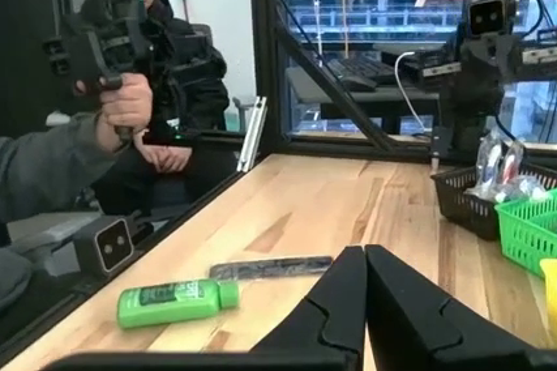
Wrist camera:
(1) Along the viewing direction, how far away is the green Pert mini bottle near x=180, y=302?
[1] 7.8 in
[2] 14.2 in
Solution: 2
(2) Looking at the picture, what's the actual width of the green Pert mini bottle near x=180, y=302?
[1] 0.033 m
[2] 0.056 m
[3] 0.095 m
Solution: 1
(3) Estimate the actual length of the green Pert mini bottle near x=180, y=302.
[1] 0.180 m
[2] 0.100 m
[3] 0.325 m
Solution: 2
